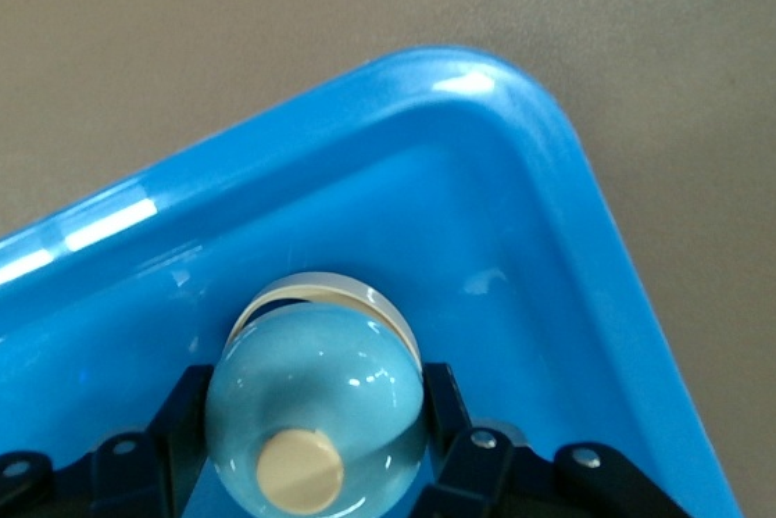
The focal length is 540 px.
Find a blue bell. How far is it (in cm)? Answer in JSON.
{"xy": [317, 407], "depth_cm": 11.8}
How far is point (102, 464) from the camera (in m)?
0.106
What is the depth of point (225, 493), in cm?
17.0
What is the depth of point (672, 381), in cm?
13.1
